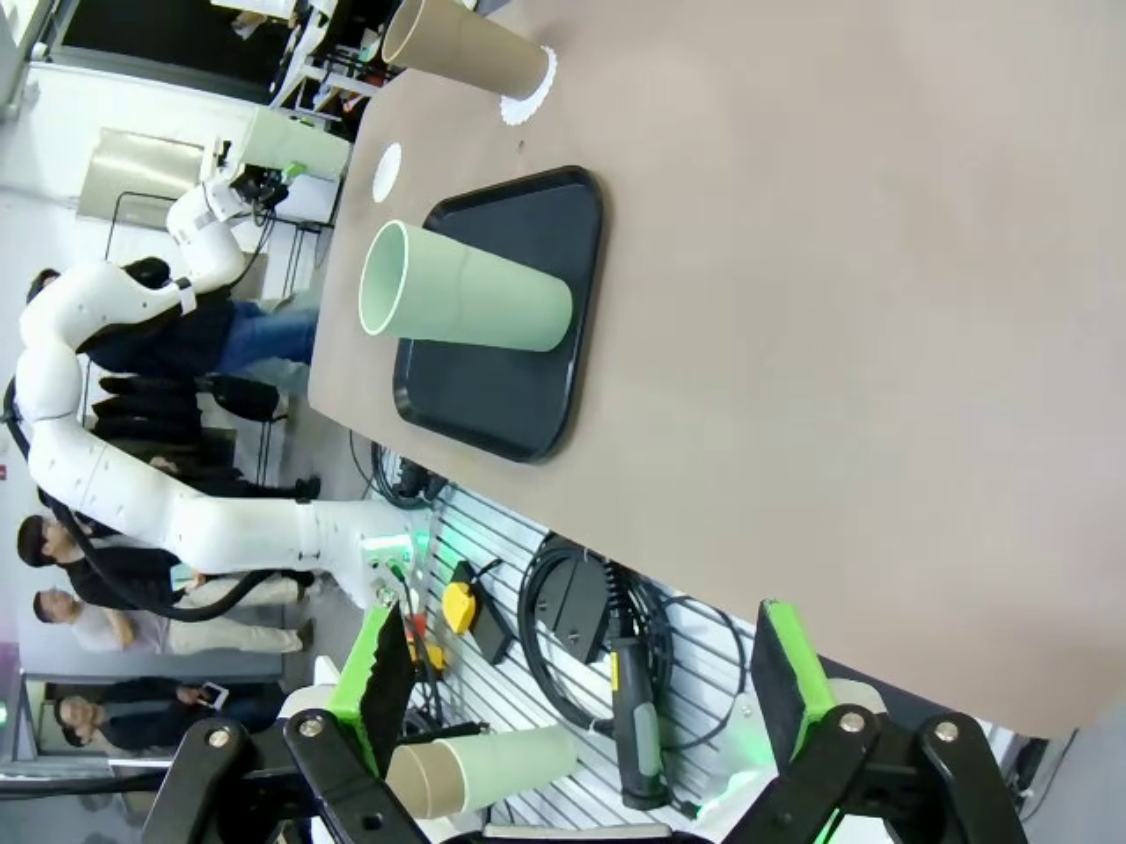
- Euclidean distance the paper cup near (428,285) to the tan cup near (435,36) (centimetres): 27.9
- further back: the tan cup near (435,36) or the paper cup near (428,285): tan cup
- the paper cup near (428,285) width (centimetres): 7.4
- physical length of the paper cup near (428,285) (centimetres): 17.2
